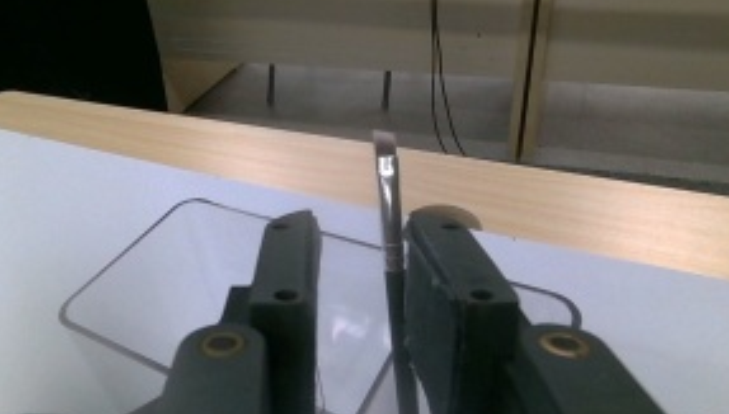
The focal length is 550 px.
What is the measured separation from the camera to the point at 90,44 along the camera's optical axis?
45.27 inches

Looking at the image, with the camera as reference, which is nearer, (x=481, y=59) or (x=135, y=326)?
(x=135, y=326)

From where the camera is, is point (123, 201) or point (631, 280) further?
point (123, 201)

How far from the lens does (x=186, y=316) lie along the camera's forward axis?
0.186m

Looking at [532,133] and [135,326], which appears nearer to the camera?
[135,326]

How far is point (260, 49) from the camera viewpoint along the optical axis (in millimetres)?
1587

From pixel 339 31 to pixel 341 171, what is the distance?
1.147 metres

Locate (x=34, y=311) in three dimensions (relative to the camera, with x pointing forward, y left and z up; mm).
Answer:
(285, 181, -57)

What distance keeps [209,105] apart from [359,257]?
1962 millimetres

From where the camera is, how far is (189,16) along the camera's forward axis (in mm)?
1598

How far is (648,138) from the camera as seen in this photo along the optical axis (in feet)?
5.264

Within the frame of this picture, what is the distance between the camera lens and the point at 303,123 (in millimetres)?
1849

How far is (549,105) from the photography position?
1751 millimetres

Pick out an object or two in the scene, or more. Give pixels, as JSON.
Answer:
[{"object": "thin brush", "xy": [392, 252]}]

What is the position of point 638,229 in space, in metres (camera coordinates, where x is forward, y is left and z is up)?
(0.343, -0.162, -0.014)

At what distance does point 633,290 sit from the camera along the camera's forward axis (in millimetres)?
276

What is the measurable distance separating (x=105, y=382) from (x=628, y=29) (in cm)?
136.5

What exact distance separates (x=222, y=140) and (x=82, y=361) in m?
0.245
